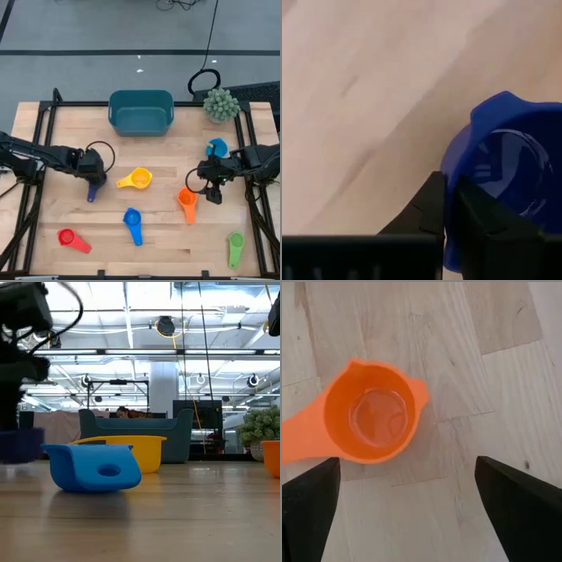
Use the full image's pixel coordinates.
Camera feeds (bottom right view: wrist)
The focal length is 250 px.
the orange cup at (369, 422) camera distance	8 inches.
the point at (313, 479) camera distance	3 inches.
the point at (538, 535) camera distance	3 inches.
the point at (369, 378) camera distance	8 inches.
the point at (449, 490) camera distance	8 inches.
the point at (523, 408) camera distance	8 inches.
